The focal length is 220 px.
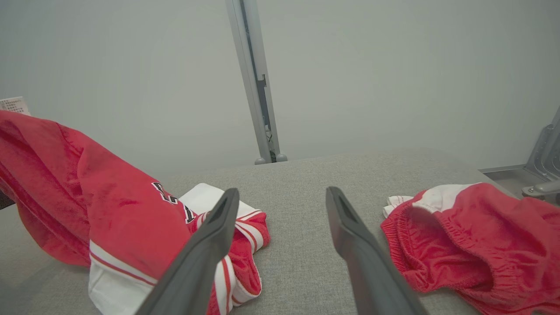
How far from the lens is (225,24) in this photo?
0.56 metres

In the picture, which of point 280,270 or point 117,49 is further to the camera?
point 117,49

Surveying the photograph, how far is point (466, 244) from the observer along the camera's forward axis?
17.7cm

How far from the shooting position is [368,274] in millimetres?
64

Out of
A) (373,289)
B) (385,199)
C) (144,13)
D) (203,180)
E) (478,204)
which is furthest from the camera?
(144,13)

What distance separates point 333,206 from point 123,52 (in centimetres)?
75.4

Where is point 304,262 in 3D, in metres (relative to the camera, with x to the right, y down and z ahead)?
(0.026, 0.092, 0.227)

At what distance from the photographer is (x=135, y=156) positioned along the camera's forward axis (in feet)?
2.45

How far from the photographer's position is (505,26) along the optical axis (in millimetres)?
542

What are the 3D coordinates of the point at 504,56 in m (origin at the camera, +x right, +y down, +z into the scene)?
(0.648, -0.342, 0.581)

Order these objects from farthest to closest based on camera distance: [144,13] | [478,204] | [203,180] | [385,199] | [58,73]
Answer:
1. [58,73]
2. [144,13]
3. [203,180]
4. [385,199]
5. [478,204]

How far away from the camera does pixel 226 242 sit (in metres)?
0.08

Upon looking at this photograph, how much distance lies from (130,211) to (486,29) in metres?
0.90

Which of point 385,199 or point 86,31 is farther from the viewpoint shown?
point 86,31

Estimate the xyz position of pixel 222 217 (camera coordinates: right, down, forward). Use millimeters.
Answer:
(-22, 16, 84)

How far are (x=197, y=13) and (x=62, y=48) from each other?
15.74 inches

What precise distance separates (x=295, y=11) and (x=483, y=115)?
677mm

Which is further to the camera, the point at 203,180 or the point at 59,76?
the point at 59,76

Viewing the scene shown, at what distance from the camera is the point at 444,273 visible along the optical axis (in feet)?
0.58

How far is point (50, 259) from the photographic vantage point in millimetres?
281

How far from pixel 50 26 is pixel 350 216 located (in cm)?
88.9

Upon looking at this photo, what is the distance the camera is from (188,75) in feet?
2.02

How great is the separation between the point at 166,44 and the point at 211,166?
38.6 cm
